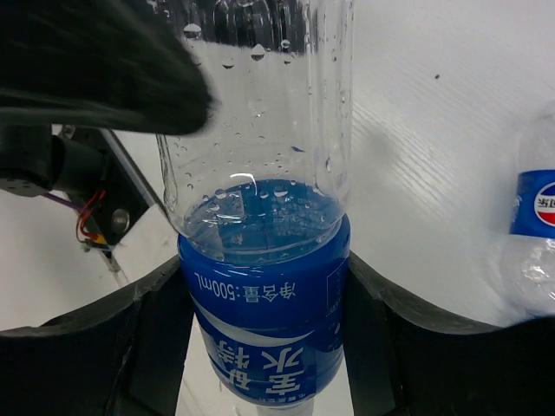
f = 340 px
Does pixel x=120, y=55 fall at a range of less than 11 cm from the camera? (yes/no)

yes

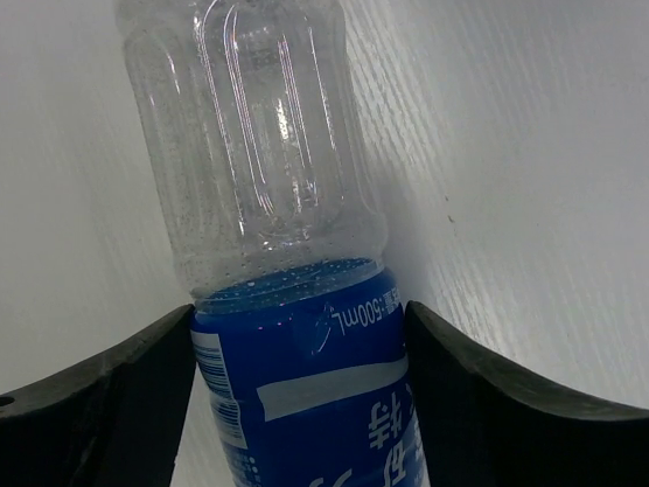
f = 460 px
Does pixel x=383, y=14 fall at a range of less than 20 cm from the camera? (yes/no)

yes

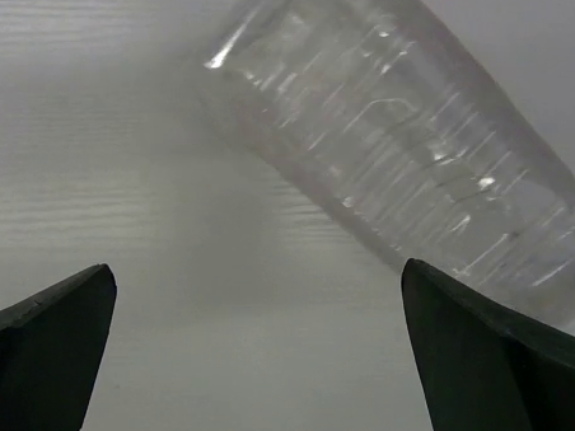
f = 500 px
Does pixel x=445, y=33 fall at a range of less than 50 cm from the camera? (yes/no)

yes

